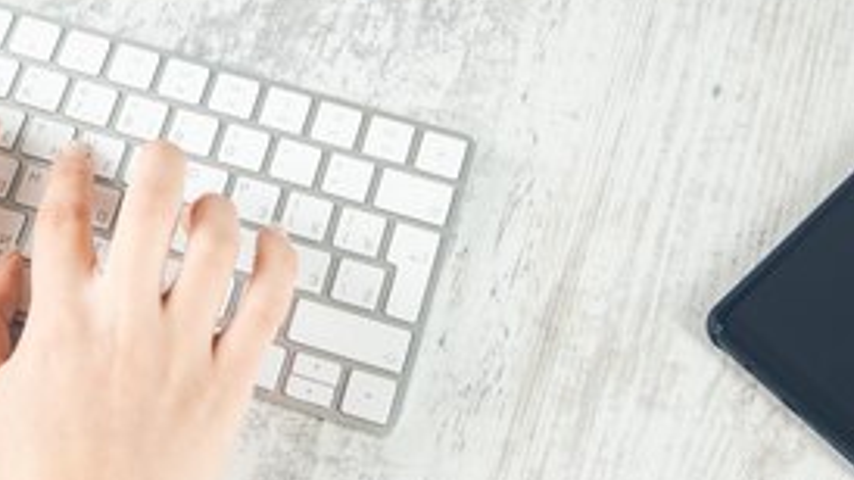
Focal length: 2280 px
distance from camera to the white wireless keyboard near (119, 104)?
The camera is 33.0 inches from the white wireless keyboard near (119, 104).
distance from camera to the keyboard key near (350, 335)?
The camera is 31.1 inches from the keyboard key near (350, 335).
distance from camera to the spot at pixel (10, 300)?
The camera is 31.2 inches from the spot at pixel (10, 300).
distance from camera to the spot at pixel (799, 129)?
The camera is 33.4 inches from the spot at pixel (799, 129).
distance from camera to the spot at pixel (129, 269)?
The camera is 30.4 inches from the spot at pixel (129, 269).
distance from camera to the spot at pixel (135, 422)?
The camera is 29.5 inches from the spot at pixel (135, 422).
